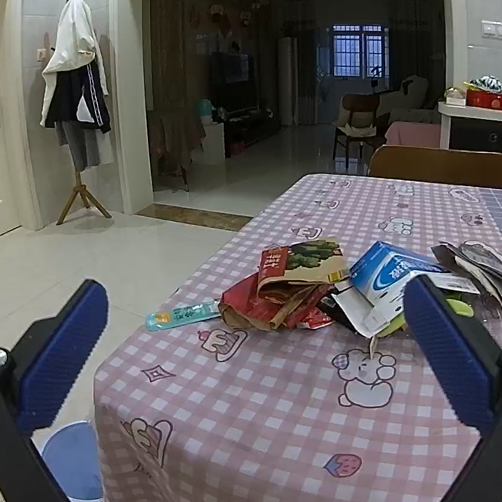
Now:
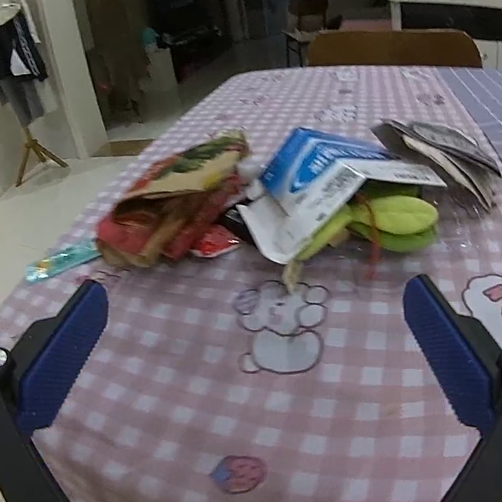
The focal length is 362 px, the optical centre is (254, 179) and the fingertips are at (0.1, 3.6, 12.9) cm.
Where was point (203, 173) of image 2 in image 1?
[325, 270]
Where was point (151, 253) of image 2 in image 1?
[278, 322]
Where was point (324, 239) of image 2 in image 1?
[398, 324]
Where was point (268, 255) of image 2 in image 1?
[360, 331]
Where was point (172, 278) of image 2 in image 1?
[282, 341]
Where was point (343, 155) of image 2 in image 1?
[414, 267]
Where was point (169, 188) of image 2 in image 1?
[305, 278]
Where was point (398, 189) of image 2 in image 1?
[448, 294]
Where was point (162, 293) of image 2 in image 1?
[276, 351]
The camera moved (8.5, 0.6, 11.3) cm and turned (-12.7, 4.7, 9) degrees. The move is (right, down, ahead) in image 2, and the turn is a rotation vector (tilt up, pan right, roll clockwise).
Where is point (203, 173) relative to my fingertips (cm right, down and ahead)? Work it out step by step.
Match in image 1: (325, 270)
Lens distortion: small
With the camera's turn undone = (325, 270) rotated by (12.7, -4.7, -9) degrees = (300, 178)
Parallax in x = 300 - 203 = 97 px
Pixels from centre = 300 - 254 = 46 px
Depth = (focal length × move right - pixels from centre × move ahead) / parallax = (362 × 8.5 - 46 × 11.3) / 97 = (3077 - 519.8) / 97 = 2557.2 / 97 = 26.4 cm
Right of the camera = (x - centre x) × depth / focal length = (203 - 254) × 26.4 / 362 = -3.7 cm
Down from the camera = (y - centre y) × depth / focal length = (173 - 179) × 26.4 / 362 = -0.4 cm
Offset = (right, down, depth) - fingertips = (-3.7, -0.4, 26.4) - (0.1, 3.6, 12.9) = (-3.8, -4.0, 13.5) cm
Between the fingers? no
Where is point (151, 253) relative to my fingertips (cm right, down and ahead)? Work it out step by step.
Match in image 1: (278, 322)
Lens distortion: too large to triangulate
Estimated depth ≈ 25.3 cm
Right of the camera ≈ -7.5 cm
Down from the camera ≈ 5.4 cm
Offset = (right, down, depth) - fingertips = (-7.5, 5.4, 25.3) - (0.1, 3.6, 12.9) = (-7.6, 1.8, 12.4) cm
Between the fingers? no
